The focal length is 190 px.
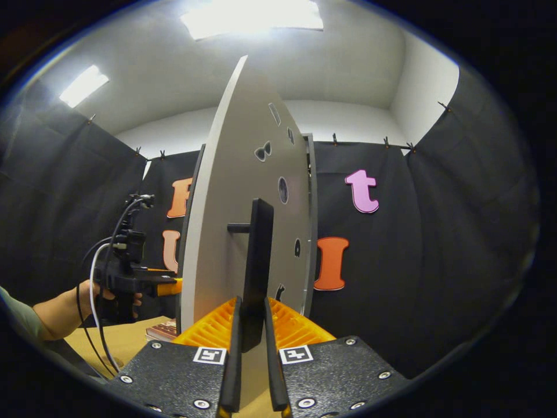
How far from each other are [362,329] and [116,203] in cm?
182.3

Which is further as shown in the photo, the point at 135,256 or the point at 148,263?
the point at 148,263

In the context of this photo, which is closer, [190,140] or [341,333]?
[341,333]

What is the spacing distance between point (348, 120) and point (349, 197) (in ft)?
4.972

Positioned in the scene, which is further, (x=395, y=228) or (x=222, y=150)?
(x=395, y=228)

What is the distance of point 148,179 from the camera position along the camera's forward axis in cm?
103.3

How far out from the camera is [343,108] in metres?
2.030

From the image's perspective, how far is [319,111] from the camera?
2.029m

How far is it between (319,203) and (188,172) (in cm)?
83.4

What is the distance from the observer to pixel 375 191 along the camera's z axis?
1.052 m

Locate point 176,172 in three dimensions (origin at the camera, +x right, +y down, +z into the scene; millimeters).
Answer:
(-647, -278, 1041)

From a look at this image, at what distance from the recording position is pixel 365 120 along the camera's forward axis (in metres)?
1.932

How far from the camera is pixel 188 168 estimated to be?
1051mm

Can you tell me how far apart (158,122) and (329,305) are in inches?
120.56

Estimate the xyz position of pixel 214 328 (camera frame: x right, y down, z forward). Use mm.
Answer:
(-39, 91, 93)

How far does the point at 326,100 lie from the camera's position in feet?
6.854

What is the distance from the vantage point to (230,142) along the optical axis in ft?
0.631

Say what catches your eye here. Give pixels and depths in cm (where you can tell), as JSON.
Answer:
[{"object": "door handle", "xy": [257, 255], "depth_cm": 15.7}, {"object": "cabinet door", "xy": [231, 191]}]
